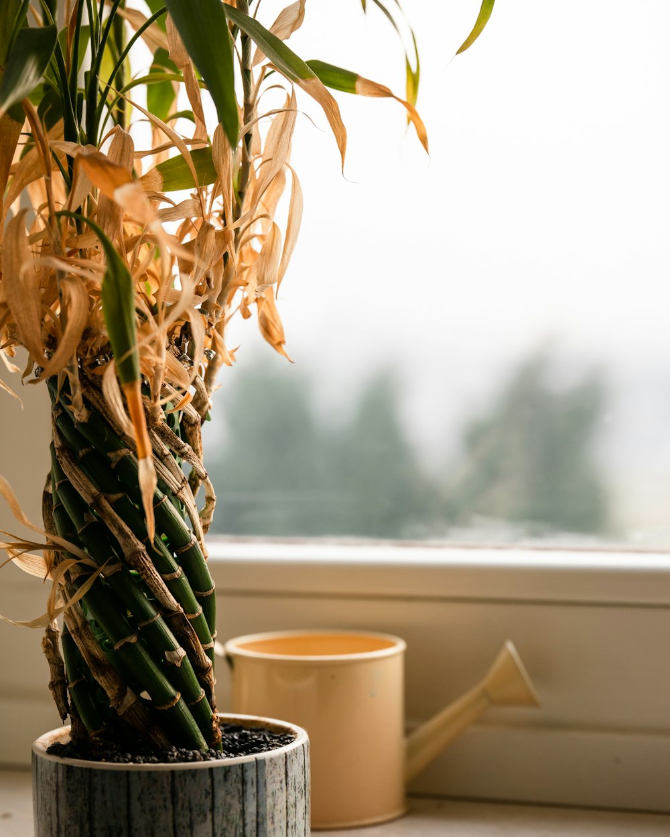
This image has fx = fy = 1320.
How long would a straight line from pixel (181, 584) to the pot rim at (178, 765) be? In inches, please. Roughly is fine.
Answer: 4 inches
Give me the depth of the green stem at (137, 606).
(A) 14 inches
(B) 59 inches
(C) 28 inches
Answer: C
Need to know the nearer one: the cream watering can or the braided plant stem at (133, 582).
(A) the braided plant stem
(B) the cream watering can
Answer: A
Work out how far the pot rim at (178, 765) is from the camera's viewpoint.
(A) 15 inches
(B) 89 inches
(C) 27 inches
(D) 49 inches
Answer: C
